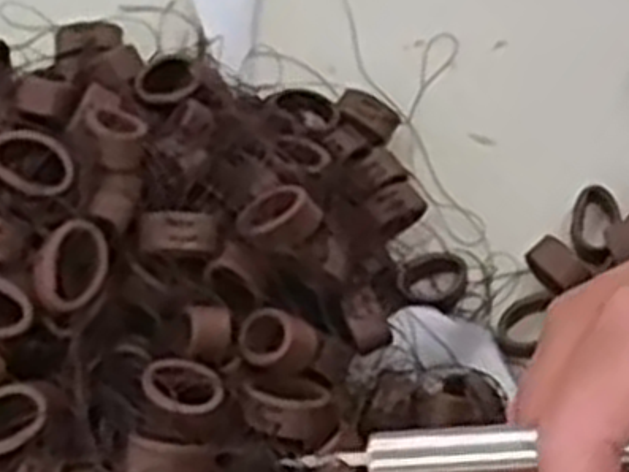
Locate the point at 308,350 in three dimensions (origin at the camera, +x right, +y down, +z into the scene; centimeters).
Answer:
(-0.1, 2.8, 29.9)

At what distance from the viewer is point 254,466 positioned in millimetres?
292

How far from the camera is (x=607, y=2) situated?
0.372m

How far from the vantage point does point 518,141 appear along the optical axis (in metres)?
0.362

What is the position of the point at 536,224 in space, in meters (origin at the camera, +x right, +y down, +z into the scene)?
(0.065, -0.003, 0.346)

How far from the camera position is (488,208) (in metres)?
0.352

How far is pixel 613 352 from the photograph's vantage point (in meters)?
0.207

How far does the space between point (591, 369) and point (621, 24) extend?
190 millimetres

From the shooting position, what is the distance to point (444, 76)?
372 millimetres

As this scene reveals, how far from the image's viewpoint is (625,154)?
1.159ft

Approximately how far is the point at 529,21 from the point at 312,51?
69mm

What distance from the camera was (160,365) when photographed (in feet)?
0.979

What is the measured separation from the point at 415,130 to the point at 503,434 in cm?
15.6

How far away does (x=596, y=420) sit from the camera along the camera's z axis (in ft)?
0.676

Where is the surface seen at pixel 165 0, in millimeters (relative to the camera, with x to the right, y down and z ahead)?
(-47, -75, 393)
